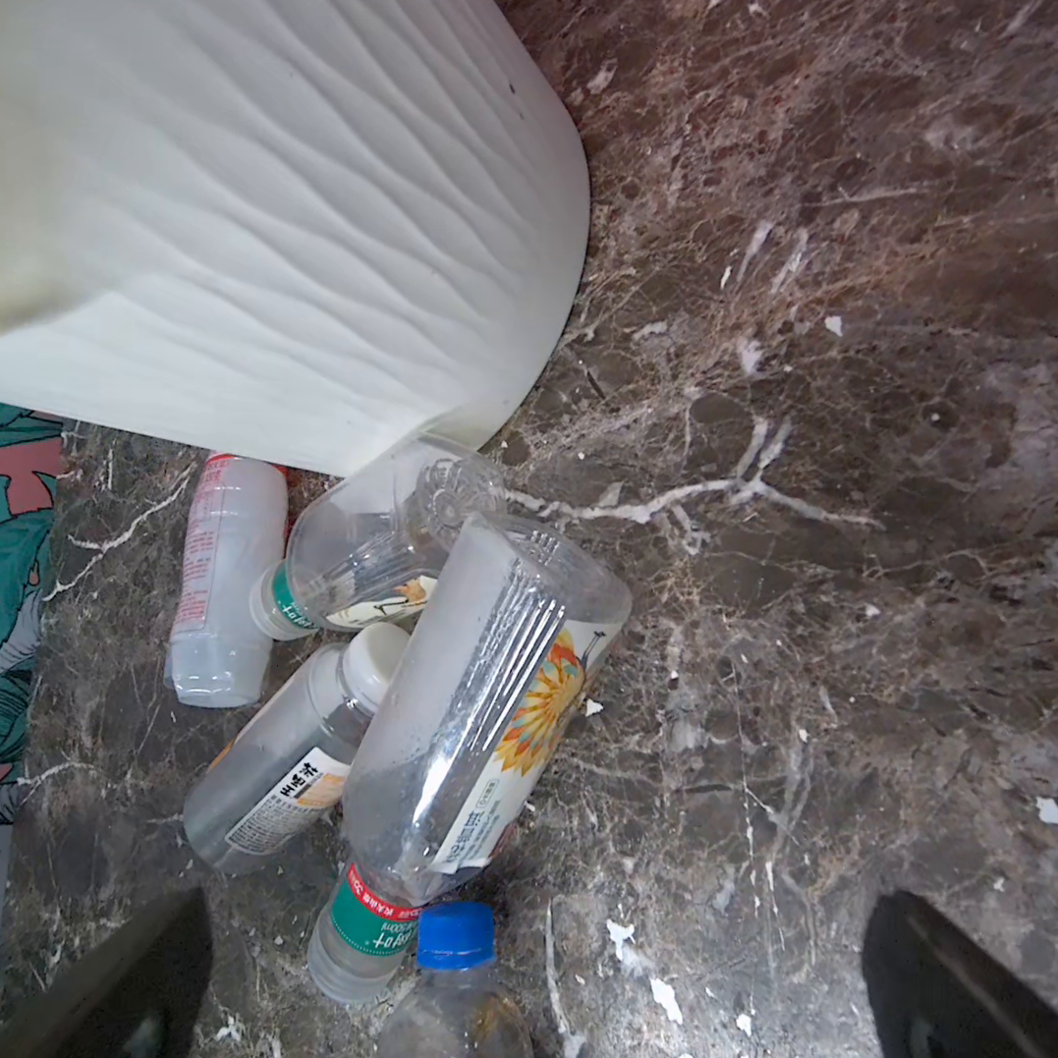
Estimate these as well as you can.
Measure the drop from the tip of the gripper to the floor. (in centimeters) 16.1 centimeters.
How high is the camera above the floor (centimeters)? 24.4 centimeters.
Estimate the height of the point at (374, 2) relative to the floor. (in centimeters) 13.7 centimeters.
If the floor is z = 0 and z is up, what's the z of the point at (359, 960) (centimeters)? 4.2 centimeters.
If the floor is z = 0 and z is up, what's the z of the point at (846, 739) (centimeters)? 0.0 centimeters.
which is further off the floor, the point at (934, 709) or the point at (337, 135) The point at (337, 135).
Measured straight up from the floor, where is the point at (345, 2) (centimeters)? 14.7 centimeters.
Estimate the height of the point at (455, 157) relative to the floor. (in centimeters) 9.2 centimeters.
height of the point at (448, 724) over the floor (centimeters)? 6.3 centimeters.
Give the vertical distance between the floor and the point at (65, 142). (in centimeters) 19.9 centimeters.
